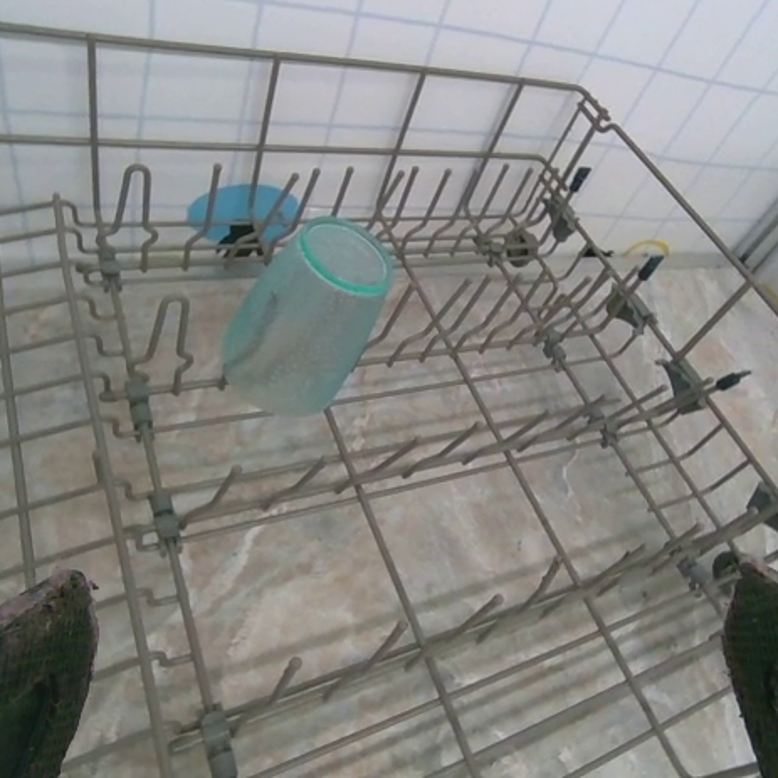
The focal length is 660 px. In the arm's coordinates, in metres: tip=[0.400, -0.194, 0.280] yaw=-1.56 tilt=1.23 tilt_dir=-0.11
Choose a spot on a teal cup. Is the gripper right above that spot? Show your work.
Teal cup: at (308, 316)
Going straight down, the gripper lands: below the image
Gap right in the image ~ -0.006 m
Gap up in the image ~ 0.209 m
Image right, in the arm's axes = (cos(yaw), sin(yaw)) = (cos(-1.56), sin(-1.56)) = (0.011, -1.000)
Image up, in the arm's axes = (-sin(yaw), cos(yaw)) = (1.000, 0.011)
Move = gap right * image right + gap up * image up = -0.006 * (0.011, -1.000) + 0.209 * (1.000, 0.011) = (0.209, 0.008) m
Goal = tip + move = (0.400, -0.194) + (0.209, 0.008) = (0.609, -0.186) m
Distance to move = sqrt(0.209**2 + 0.008**2) = 0.209 m
Lined up (within 0.02 m)? 0.209 >= 0.02, so no
